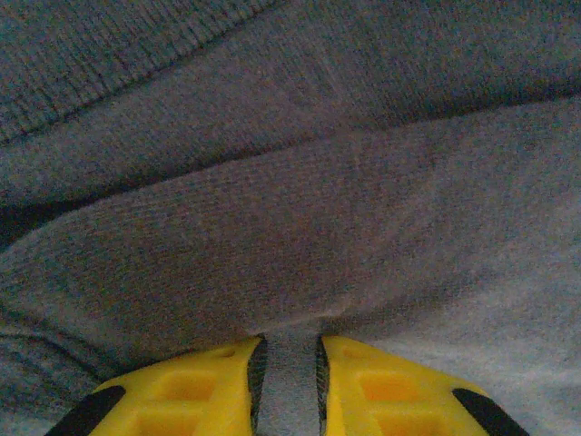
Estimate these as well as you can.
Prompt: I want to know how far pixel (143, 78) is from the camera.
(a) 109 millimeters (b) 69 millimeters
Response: b

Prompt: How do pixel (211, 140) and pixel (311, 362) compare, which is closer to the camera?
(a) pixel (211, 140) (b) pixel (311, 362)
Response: a

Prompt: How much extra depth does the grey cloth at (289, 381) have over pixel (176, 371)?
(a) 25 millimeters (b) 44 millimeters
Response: a

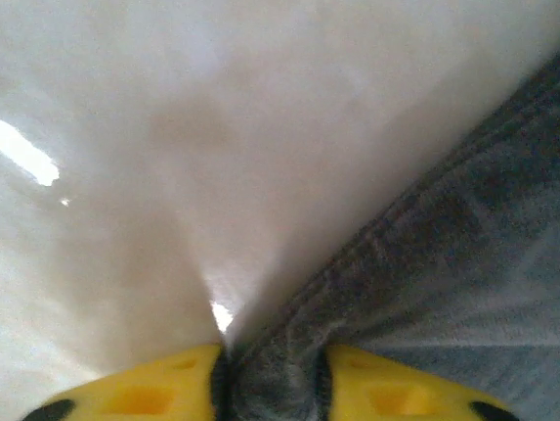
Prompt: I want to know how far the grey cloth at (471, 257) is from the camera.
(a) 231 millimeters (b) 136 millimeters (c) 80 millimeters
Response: c

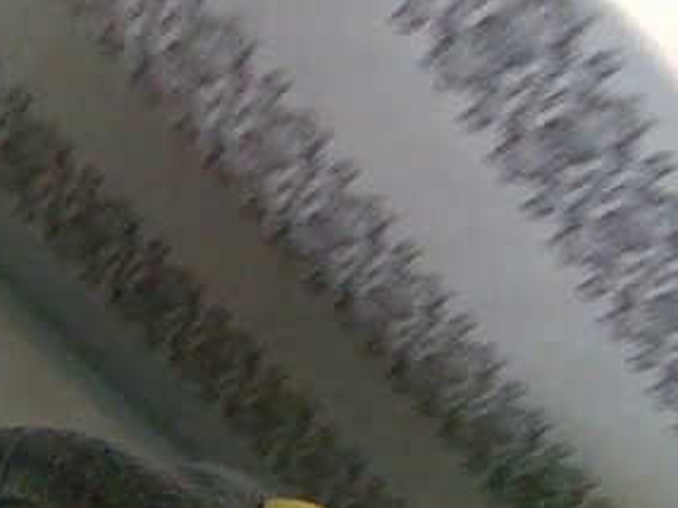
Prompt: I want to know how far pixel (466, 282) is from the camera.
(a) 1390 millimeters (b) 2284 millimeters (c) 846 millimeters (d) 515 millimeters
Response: d

